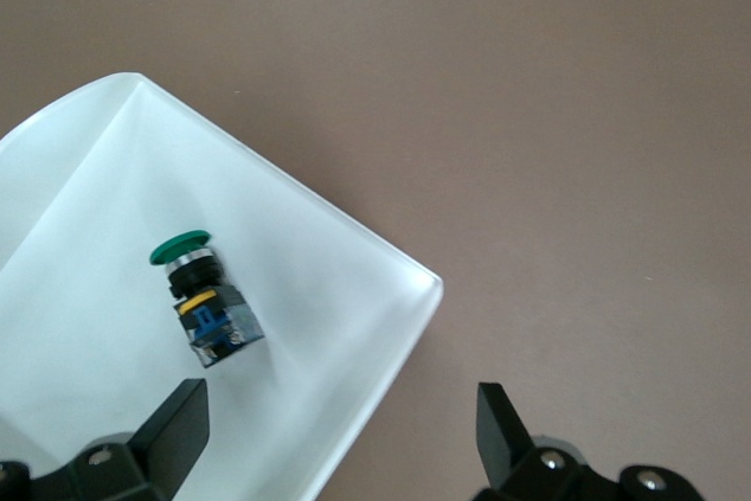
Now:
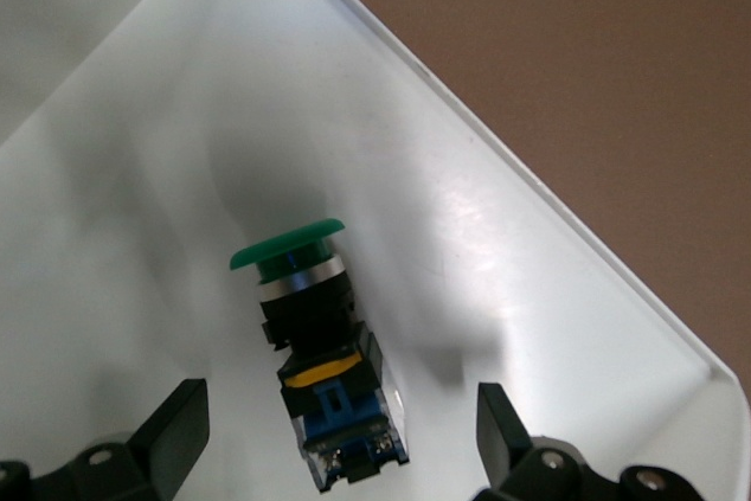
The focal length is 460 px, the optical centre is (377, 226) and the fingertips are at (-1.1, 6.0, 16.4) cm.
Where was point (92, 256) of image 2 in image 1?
[83, 278]
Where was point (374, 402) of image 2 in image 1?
[224, 315]
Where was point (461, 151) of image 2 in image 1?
[274, 185]
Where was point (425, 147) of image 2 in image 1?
[254, 186]
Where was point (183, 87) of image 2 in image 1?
[122, 182]
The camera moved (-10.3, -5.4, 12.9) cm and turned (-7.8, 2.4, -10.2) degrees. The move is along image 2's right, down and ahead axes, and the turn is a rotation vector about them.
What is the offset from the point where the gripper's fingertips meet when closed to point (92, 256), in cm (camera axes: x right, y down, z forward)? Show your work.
In image 1: (83, 278)
Lens distortion: small
Corrected for the turn = (83, 278) rotated by (7.8, -2.4, 10.2) degrees = (56, 160)
Shift in y = 160 − 256 = -96 px
Pixels from centre = 160 − 226 = -66 px
Depth = (focal length × move down − pixels from centre × move ahead) / shift = (460 × (-5.4) − (-66) × 12.9) / (-96) = (-2484 − (-851.4)) / (-96) = -1632.6 / (-96) = 17.0 cm
Right of the camera = (x − centre x) × depth / focal length = (92 − 377) × 17.0 / 460 = -10.5 cm
Down from the camera = (y − centre y) × depth / focal length = (256 − 226) × 17.0 / 460 = 1.1 cm
Offset = (right, down, depth) − fingertips = (-10.5, 1.1, 17.0) − (-1.1, 6.0, 16.4) = (-9.4, -4.9, 0.6) cm
If I closed now, would that point be between the fingertips? no
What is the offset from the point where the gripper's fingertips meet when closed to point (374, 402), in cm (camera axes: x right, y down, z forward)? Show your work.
In image 1: (224, 315)
Lens distortion: small
Corrected for the turn = (224, 315) rotated by (7.8, -2.4, 10.2) degrees = (197, 222)
Shift in y = 222 − 402 = -180 px
Pixels from centre = 222 − 226 = -4 px
Depth = (focal length × move down − pixels from centre × move ahead) / shift = (460 × (-5.4) − (-4) × 12.9) / (-180) = (-2484 − (-51.6)) / (-180) = -2432.4 / (-180) = 13.5 cm
Right of the camera = (x − centre x) × depth / focal length = (374 − 377) × 13.5 / 460 = -0.1 cm
Down from the camera = (y − centre y) × depth / focal length = (402 − 226) × 13.5 / 460 = 5.2 cm
Offset = (right, down, depth) − fingertips = (-0.1, 5.2, 13.5) − (-1.1, 6.0, 16.4) = (1.0, -0.8, -2.9) cm
If I closed now, would that point be between the fingertips? maybe
